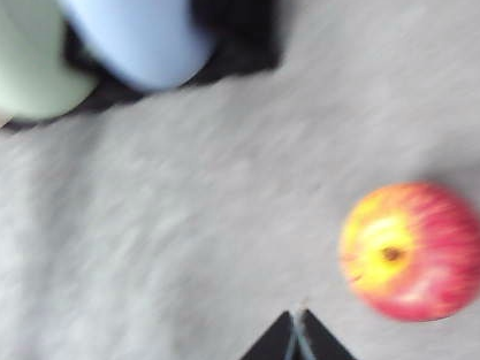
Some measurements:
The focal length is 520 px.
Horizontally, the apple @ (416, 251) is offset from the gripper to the right.
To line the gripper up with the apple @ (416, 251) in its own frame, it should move 5.6 cm right and 2.9 cm down.
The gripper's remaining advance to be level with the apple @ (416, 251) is 11.0 cm.
